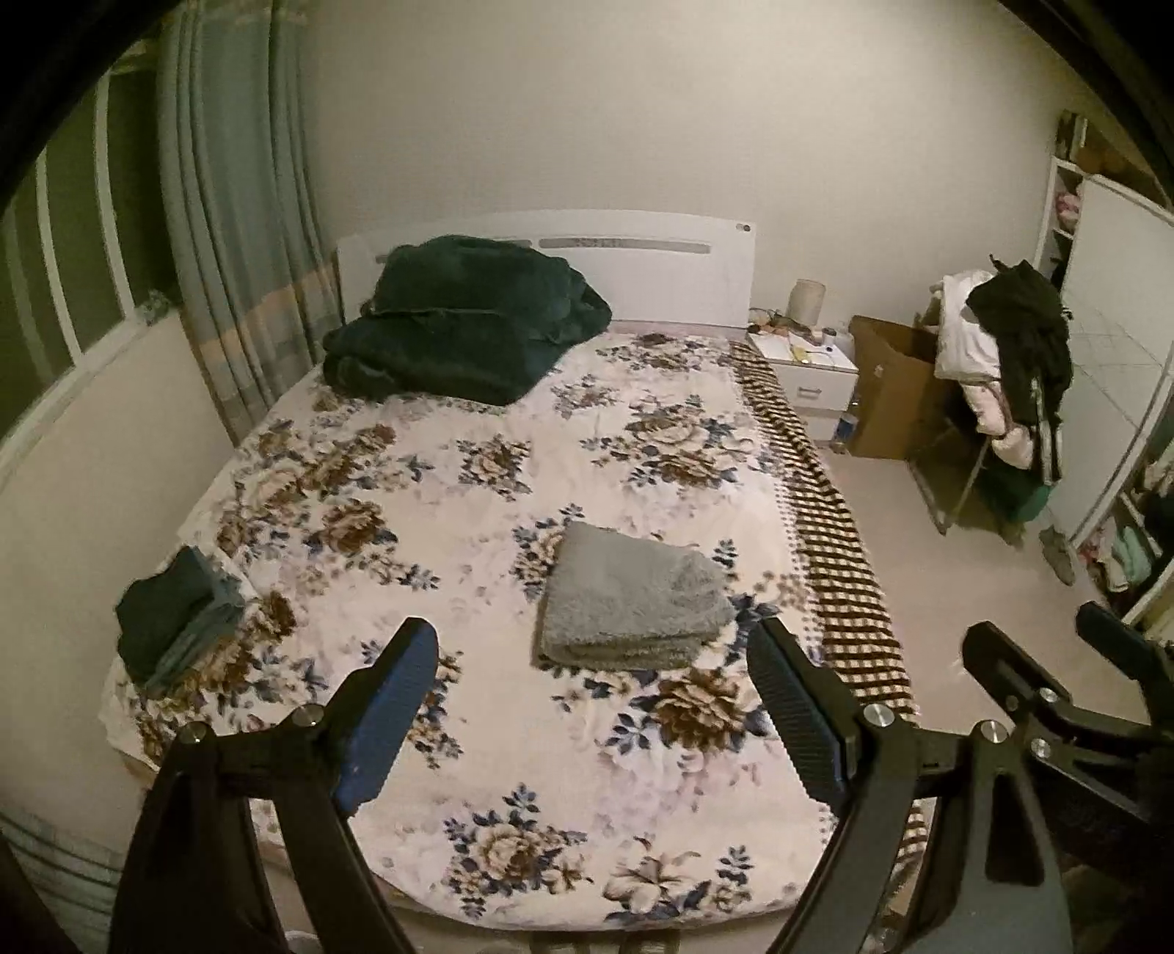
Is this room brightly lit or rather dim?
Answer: It is rather dim, with darkened corners and a slightly soft, grainy look.
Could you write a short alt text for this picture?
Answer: A robot gripper reaches over a bed with a floral cover and folded fabric in a cluttered bedroom.
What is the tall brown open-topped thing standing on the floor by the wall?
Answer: A cardboard box
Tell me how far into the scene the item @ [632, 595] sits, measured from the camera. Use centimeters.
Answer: Approximately 71.2 centimeters
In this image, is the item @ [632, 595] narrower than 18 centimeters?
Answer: No
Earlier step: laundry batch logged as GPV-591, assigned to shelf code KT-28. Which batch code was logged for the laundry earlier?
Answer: The laundry batch was logged as GPV-591.
